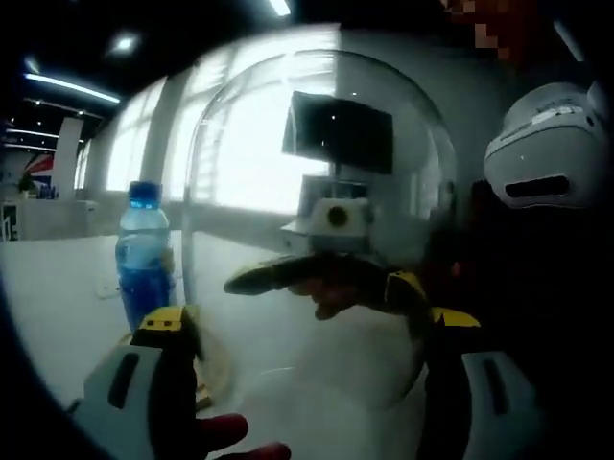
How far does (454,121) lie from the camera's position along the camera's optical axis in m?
0.981

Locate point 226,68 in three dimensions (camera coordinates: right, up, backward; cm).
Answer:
(-92.6, 167.0, -156.3)

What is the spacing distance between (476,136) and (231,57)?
2443 mm

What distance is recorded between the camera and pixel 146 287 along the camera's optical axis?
137 millimetres

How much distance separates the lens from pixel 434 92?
101.7 centimetres

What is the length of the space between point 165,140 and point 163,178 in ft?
1.638

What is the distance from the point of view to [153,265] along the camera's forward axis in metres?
0.146

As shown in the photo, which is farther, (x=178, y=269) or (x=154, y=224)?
(x=178, y=269)

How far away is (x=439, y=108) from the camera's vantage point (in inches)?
39.69

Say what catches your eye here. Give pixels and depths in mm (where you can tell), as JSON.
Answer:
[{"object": "white table", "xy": [59, 287]}, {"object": "clear glass dome cover", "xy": [318, 144]}, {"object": "Mizone bottle", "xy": [144, 254], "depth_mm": 138}]

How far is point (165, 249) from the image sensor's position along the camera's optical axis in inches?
6.32

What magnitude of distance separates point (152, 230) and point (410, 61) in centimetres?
180.7

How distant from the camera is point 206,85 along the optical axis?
1.636 meters

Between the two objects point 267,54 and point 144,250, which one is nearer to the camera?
point 144,250

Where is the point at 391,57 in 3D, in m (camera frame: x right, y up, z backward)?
(0.621, 1.305, -1.095)

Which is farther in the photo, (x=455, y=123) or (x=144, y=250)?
(x=455, y=123)

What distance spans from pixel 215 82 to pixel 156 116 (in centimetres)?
117.3

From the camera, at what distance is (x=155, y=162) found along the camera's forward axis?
1.843m
